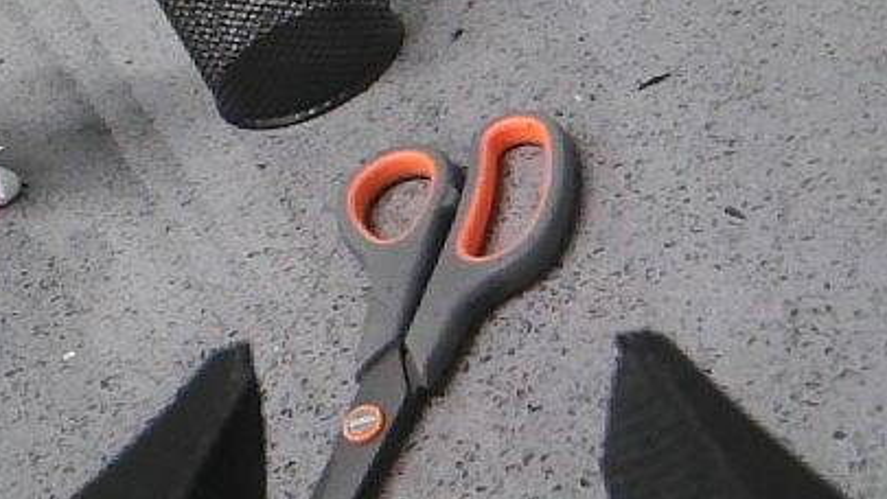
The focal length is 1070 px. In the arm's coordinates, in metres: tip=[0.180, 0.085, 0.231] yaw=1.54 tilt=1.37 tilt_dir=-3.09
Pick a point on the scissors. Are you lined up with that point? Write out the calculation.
Scissors: pixel (436, 276)
Spot straight below the gripper: below the image
Gap right in the image: about -0.040 m
Gap up in the image: about 0.148 m
Image right, in the arm's axes = (cos(yaw), sin(yaw)) = (cos(1.54), sin(1.54)) = (0.031, 1.000)
Image up, in the arm's axes = (-sin(yaw), cos(yaw)) = (-1.000, 0.031)
Move = gap right * image right + gap up * image up = -0.040 * (0.031, 1.000) + 0.148 * (-1.000, 0.031) = (-0.149, -0.035) m
Goal = tip + move = (0.180, 0.085) + (-0.149, -0.035) = (0.031, 0.050) m
Length of the move = sqrt((-0.149)^2 + (-0.035)^2) = 0.153 m
Lined up (within 0.02 m)? 0.153 >= 0.02, so no
